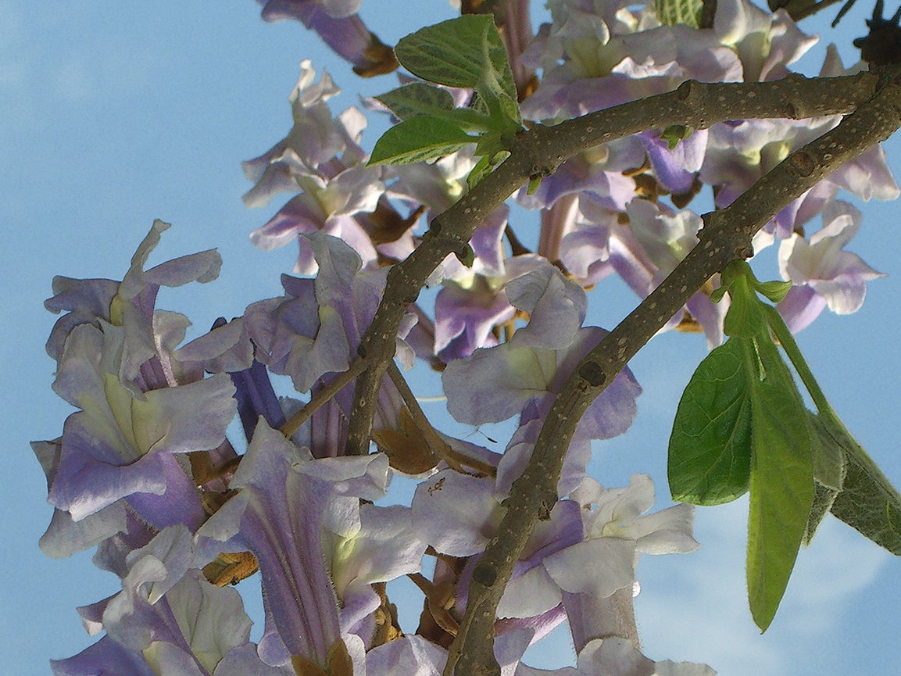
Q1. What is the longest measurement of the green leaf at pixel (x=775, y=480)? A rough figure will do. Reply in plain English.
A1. I'd put the green leaf at pixel (x=775, y=480) at 6 centimeters.

